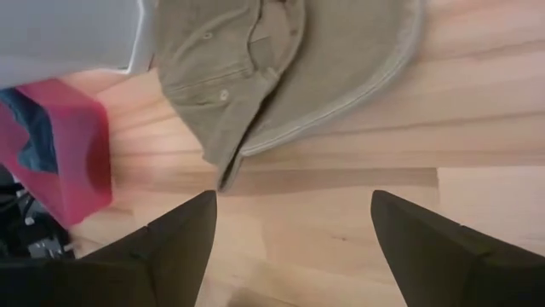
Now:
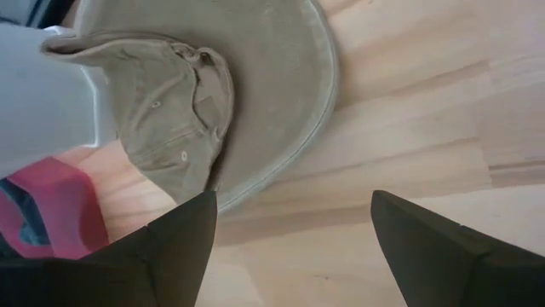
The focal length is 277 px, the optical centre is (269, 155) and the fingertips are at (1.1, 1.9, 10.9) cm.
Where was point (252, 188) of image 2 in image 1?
[295, 132]
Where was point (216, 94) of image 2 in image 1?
[278, 34]
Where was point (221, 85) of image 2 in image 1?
[289, 24]
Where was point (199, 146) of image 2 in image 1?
[244, 87]
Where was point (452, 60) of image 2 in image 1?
out of view
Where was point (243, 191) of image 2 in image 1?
[288, 132]
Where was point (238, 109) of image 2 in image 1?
[303, 51]
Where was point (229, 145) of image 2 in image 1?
[282, 86]
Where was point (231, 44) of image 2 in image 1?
out of view
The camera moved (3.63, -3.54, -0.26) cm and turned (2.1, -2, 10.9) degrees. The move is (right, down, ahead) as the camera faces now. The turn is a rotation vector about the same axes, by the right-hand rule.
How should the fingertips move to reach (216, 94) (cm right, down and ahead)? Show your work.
Same point in image 1: (278, 34)
Lens distortion: small
Without the rotation = (278, 34) rotated by (-2.1, 2, -10.9) degrees = (266, 45)
Parallax in x = 266 - 216 = 50 px
Pixels from centre = 266 - 269 = -3 px
Depth = (focal length * move right - pixels from centre * move ahead) / parallax = (277 * 3.63 - (-3) * (-0.26)) / 50 = (1005.51 - 0.78) / 50 = 1004.73 / 50 = 20.1 cm
Right of the camera = (x - centre x) * depth / focal length = (216 - 269) * 20.1 / 277 = -3.8 cm
Down from the camera = (y - centre y) * depth / focal length = (94 - 155) * 20.1 / 277 = -4.4 cm
From the fingertips = (right, down, depth) - fingertips = (-3.8, -4.4, 20.1) - (1.1, 1.9, 10.9) = (-4.9, -6.3, 9.2) cm
Between the fingers? no
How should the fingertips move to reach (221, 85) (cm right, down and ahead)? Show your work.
Same point in image 1: (289, 24)
Lens distortion: small
Without the rotation = (289, 24) rotated by (-2.1, 2, -10.9) degrees = (274, 34)
Parallax in x = 274 - 221 = 53 px
Pixels from centre = 274 - 269 = 5 px
Depth = (focal length * move right - pixels from centre * move ahead) / parallax = (277 * 3.63 - 5 * (-0.26)) / 53 = (1005.51 - (-1.3)) / 53 = 1006.81 / 53 = 19.0 cm
Right of the camera = (x - centre x) * depth / focal length = (221 - 269) * 19.0 / 277 = -3.3 cm
Down from the camera = (y - centre y) * depth / focal length = (85 - 155) * 19.0 / 277 = -4.8 cm
From the fingertips = (right, down, depth) - fingertips = (-3.3, -4.8, 19.0) - (1.1, 1.9, 10.9) = (-4.4, -6.7, 8.1) cm
Between the fingers? no
